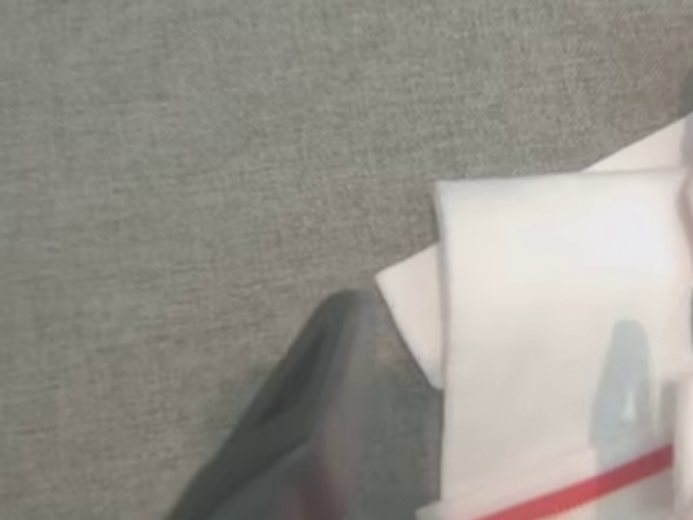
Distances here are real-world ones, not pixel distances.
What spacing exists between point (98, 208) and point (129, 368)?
2.7 centimetres

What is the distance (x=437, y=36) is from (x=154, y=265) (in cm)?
6.4

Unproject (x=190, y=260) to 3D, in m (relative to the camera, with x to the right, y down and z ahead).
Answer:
(-0.024, 0.000, 0.140)

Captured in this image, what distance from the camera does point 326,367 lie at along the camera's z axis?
0.09 meters

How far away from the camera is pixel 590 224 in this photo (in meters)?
0.13

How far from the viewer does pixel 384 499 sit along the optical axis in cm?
13.0

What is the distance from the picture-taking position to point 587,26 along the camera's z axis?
0.15 meters

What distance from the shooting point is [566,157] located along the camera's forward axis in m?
0.14

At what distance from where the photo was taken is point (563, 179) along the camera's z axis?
140 mm

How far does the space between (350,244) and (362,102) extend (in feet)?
0.09

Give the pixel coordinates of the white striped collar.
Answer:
(564, 231)

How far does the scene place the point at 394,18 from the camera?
0.497ft

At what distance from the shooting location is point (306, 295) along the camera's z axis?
139mm

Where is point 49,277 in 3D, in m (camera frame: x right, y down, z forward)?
(-0.045, 0.003, 0.140)

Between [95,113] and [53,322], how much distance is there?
0.117 feet
